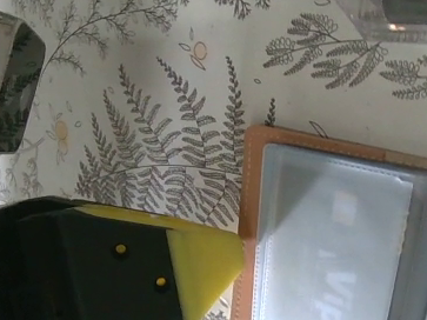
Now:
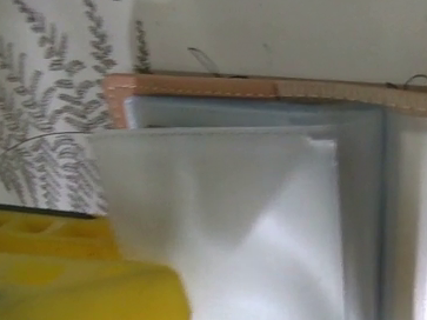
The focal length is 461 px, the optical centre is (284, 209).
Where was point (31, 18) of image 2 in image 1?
[176, 82]
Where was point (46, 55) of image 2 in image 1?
[181, 109]
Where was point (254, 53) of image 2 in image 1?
[358, 131]
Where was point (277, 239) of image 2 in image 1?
[365, 248]
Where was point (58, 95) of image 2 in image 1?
[182, 138]
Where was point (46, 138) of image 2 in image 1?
[158, 167]
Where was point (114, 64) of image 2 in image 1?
[242, 122]
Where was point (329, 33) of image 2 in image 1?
[413, 127]
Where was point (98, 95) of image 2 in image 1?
[221, 142]
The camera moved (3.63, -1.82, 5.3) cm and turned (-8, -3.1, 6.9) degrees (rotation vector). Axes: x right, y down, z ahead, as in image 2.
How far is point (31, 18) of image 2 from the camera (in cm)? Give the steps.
Match in image 1: (176, 82)
Lens distortion: too large to triangulate
Depth ~ 14.9 cm
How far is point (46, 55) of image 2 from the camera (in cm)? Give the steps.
Match in image 1: (181, 109)
Lens distortion: small
Without the rotation = (181, 109) rotated by (8, 3.1, -6.9) degrees = (188, 53)
Disparity in x = 188 - 46 = 142 px
Pixels from centre = 188 - 284 = -96 px
Depth = (focal length * move right - pixels from centre * move ahead) / disparity = (461 * 3.63 - (-96) * 5.3) / 142 = (1673.43 - (-508.8)) / 142 = 2182.23 / 142 = 15.4 cm
